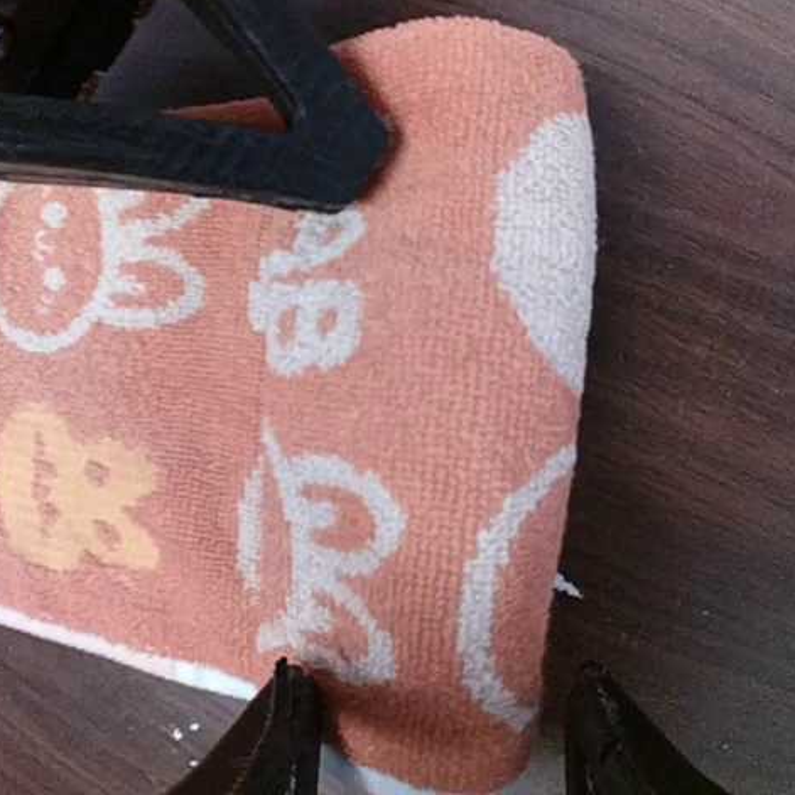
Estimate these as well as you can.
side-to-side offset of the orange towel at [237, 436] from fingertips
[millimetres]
left: 39
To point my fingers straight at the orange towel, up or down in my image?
up
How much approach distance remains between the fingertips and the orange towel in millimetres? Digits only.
31
